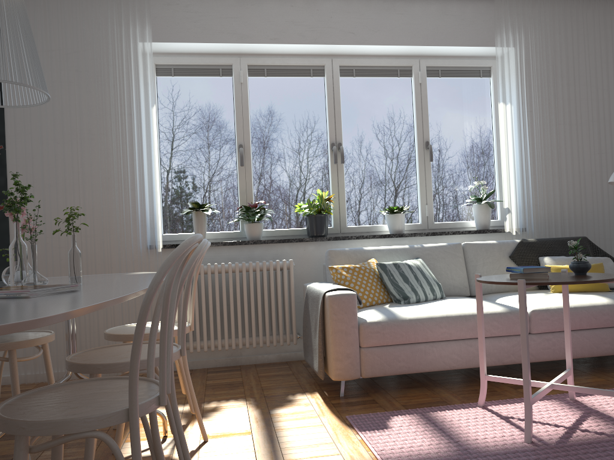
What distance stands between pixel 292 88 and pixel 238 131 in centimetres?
58

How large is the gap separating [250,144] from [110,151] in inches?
42.0

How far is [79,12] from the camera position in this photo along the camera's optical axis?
380 cm

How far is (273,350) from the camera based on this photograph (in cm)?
406

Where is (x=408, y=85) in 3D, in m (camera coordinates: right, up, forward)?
(0.86, 1.31, 4.55)

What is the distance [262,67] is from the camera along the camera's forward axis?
433 centimetres

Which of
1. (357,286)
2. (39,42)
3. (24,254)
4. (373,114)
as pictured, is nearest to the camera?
(24,254)

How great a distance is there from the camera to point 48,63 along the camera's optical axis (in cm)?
378

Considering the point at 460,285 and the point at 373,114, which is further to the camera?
the point at 373,114

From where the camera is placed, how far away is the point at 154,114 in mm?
3890

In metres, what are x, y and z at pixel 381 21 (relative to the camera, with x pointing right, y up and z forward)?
(0.60, 1.74, 4.25)

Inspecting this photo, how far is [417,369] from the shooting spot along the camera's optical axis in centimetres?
305

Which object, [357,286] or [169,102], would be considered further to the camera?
[169,102]

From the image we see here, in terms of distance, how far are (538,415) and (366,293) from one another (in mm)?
1255

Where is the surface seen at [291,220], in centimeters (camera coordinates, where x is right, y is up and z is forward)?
(-13, 16, 436)

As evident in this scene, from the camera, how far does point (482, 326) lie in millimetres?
2697

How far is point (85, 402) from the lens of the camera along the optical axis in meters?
1.32

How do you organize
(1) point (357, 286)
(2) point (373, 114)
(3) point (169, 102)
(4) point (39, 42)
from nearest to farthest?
1. (1) point (357, 286)
2. (4) point (39, 42)
3. (3) point (169, 102)
4. (2) point (373, 114)

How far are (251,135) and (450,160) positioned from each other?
172cm

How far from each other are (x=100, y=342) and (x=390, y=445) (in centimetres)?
238

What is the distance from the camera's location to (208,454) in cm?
228

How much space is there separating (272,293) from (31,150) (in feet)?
6.46

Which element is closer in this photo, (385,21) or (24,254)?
(24,254)
